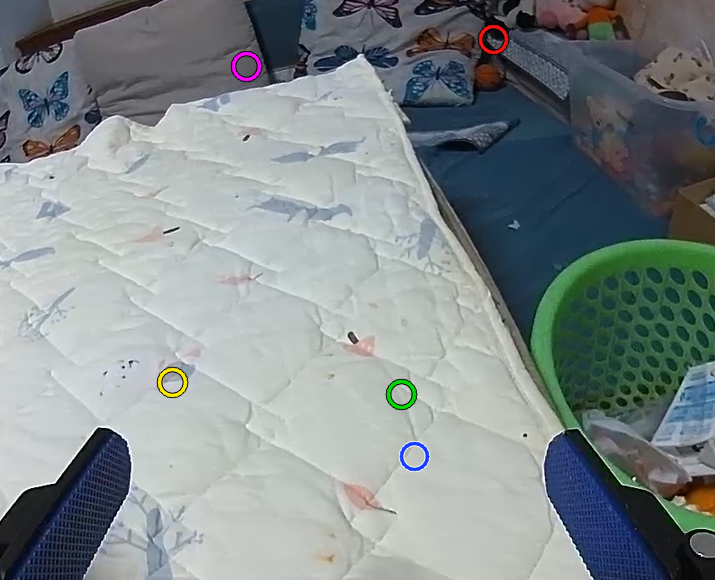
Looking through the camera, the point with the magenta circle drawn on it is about 150.7 centimetres away.
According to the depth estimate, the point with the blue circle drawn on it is 23.1 centimetres from the camera.
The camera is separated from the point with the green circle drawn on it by 26.1 centimetres.
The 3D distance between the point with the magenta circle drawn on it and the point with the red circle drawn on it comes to 80.7 centimetres.
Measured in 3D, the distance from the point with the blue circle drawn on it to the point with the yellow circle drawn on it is 14.5 centimetres.
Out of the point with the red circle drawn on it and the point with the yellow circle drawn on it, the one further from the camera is the point with the red circle drawn on it.
